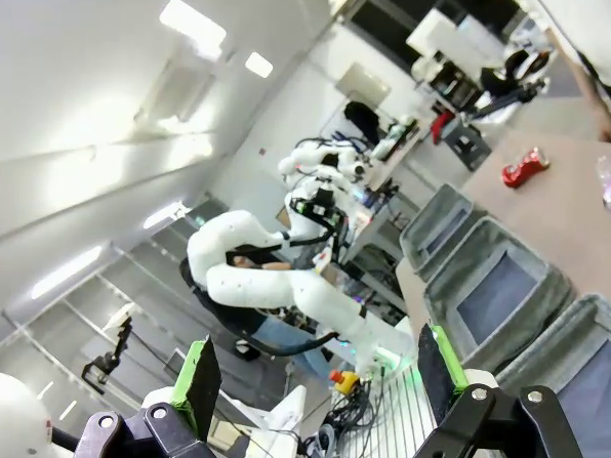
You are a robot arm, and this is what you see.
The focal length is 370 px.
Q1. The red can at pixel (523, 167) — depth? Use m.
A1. Its depth is about 0.769 meters.

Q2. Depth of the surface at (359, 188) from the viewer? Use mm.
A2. I'd estimate 2808 millimeters.

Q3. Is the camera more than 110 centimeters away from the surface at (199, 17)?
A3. Yes

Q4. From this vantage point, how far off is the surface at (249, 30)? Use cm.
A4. The surface at (249, 30) sits about 383.3 centimeters away.

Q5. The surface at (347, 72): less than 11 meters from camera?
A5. Yes

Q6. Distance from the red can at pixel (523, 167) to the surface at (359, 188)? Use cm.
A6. Somewhere around 204.8 centimeters.

